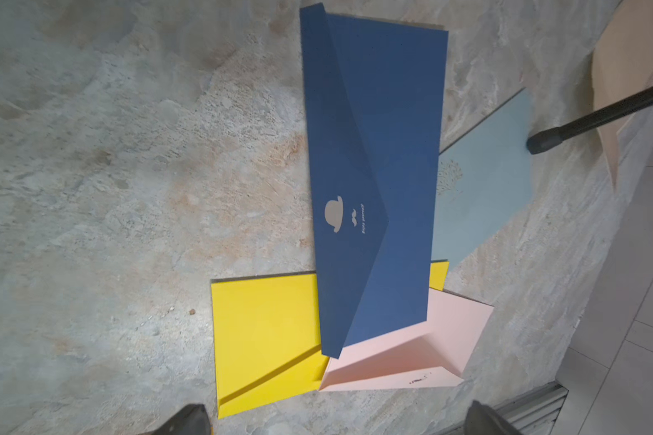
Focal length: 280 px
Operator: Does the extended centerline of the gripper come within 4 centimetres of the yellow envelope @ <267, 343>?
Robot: nope
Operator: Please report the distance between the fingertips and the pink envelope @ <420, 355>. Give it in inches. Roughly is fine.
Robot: about 8 inches
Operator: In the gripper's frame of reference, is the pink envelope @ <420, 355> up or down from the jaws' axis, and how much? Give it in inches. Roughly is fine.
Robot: down: 5 inches
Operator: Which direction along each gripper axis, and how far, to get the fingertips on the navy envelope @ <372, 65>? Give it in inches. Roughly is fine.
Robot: right: 1 inch, up: 4 inches, forward: 6 inches
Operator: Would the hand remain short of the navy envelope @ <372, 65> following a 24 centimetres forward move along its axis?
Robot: nope
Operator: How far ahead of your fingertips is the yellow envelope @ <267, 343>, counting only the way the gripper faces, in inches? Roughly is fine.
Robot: about 4 inches
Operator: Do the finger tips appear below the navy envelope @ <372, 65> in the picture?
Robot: yep
